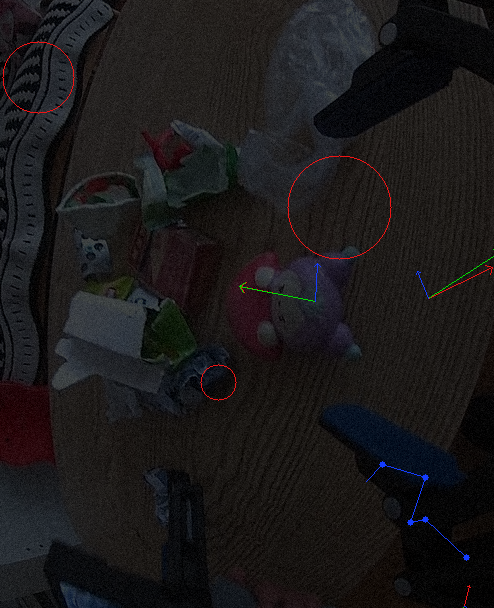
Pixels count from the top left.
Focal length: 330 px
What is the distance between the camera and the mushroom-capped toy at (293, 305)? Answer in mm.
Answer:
172
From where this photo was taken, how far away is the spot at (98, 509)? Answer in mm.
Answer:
429
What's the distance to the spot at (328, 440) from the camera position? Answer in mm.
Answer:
202
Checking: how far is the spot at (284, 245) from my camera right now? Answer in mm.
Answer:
217
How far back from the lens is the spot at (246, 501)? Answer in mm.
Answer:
245
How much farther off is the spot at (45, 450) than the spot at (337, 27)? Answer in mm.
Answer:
775
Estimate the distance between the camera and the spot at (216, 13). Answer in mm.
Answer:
242
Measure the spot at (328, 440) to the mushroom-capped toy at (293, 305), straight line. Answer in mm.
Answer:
100
